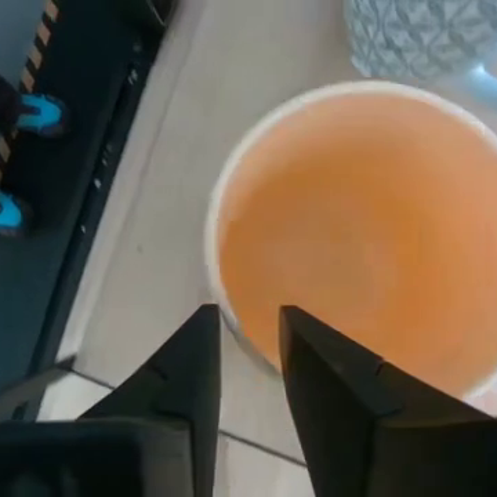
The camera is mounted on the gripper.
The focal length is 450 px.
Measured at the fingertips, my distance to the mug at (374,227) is 6 centimetres.
